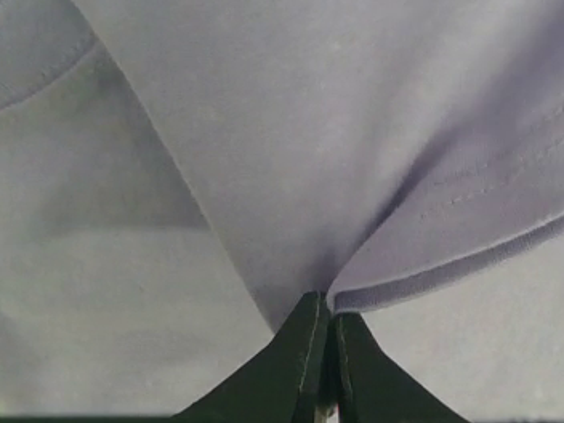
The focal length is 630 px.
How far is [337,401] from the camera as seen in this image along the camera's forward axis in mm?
83

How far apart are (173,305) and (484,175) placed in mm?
98

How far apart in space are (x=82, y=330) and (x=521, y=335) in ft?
0.448

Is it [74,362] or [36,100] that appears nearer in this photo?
[36,100]

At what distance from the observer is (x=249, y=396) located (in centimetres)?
8.5

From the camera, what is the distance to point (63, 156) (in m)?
0.162

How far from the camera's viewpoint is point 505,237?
5.64 inches

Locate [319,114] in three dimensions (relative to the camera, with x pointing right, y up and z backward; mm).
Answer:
(9, 22, -144)

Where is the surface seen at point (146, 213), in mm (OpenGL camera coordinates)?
(-36, -1, -171)

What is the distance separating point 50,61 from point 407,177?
0.285ft

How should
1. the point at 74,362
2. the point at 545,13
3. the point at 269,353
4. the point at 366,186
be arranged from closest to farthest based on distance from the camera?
the point at 269,353
the point at 545,13
the point at 366,186
the point at 74,362

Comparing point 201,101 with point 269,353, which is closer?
point 269,353

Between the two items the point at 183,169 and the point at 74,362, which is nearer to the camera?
the point at 183,169

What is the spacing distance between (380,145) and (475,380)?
0.331ft

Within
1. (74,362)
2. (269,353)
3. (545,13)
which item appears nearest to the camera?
(269,353)

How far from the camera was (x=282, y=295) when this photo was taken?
173 mm

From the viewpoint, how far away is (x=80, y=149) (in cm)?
16.1

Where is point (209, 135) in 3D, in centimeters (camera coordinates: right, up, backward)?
(-1.7, 1.8, -15.0)

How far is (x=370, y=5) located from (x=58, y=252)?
0.108 m

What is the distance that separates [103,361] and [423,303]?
103mm

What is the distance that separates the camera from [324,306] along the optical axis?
0.432 ft

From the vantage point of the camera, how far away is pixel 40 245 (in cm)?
17.8

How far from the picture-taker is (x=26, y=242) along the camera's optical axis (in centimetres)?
17.7
